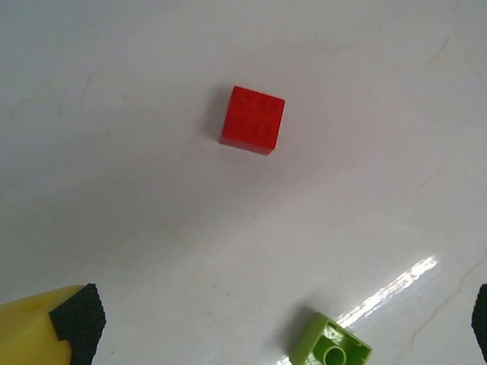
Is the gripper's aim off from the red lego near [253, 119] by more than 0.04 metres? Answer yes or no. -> No
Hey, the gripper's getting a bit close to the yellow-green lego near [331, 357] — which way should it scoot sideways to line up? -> Right
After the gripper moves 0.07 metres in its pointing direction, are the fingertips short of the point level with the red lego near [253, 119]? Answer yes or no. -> Yes
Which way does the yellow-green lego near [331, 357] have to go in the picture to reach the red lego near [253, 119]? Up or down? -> Up
